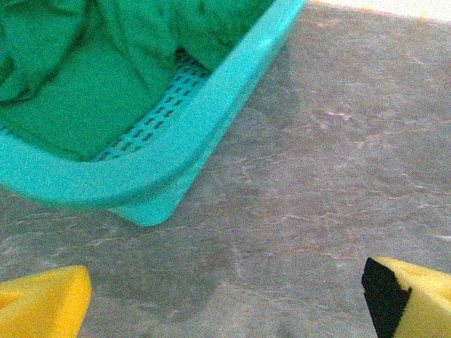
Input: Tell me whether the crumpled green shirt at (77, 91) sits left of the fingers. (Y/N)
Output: Y
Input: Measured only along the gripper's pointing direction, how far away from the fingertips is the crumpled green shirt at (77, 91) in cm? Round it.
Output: about 17 cm
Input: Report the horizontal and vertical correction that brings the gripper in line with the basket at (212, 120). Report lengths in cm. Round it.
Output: 0 cm left / 5 cm up
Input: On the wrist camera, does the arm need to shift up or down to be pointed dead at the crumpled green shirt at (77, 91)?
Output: up
